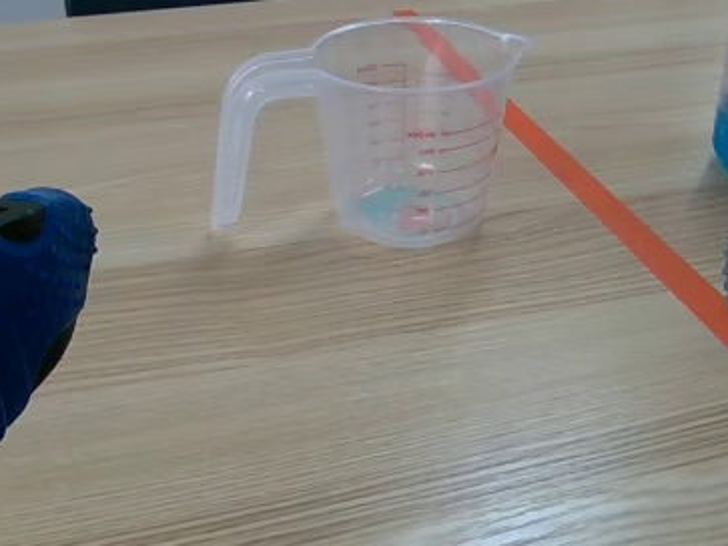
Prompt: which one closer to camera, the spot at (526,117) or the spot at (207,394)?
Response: the spot at (207,394)

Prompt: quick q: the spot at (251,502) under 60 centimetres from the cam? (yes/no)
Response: yes

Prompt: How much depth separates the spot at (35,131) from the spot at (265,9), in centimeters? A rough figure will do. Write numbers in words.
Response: twenty centimetres

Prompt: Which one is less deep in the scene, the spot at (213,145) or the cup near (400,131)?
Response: the cup near (400,131)

